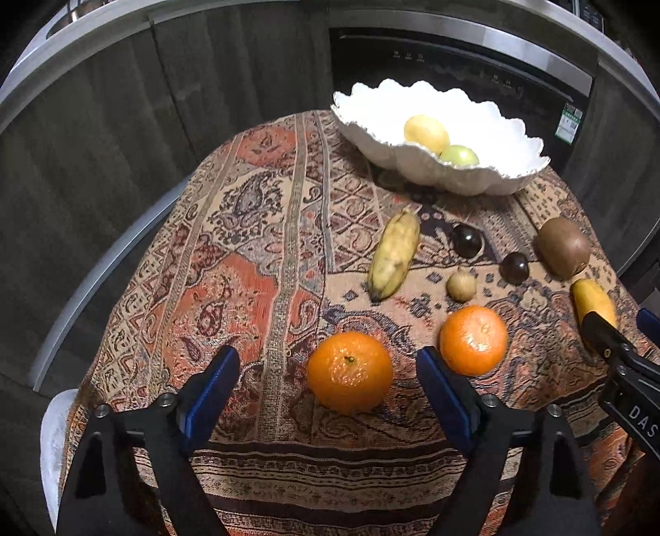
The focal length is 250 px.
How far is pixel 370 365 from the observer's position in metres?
0.123

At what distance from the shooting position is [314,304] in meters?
0.184

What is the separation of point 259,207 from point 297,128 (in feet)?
0.686

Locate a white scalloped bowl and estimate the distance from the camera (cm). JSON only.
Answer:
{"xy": [487, 181], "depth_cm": 18.1}

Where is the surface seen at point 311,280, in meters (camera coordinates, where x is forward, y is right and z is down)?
(0.195, -0.011, 0.000)

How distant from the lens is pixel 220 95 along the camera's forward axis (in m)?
0.356

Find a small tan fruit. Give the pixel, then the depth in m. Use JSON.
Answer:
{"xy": [461, 284], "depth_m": 0.166}

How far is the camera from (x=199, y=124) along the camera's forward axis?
0.360 meters

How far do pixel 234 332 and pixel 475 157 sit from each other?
288 mm

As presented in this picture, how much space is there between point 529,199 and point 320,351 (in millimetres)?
321

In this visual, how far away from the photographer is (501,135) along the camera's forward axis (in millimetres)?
265

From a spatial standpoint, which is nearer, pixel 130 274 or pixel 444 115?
pixel 444 115

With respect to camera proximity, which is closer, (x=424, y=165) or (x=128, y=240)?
(x=424, y=165)

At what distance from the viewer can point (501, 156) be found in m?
0.260

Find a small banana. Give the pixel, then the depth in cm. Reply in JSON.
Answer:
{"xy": [393, 254], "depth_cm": 17.7}

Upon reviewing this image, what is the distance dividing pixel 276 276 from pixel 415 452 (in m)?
0.162

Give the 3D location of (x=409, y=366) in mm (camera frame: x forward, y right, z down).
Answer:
(152, 54, 56)

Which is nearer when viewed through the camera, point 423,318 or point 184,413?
point 184,413

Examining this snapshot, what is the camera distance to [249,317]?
7.11 inches

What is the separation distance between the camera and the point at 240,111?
418mm
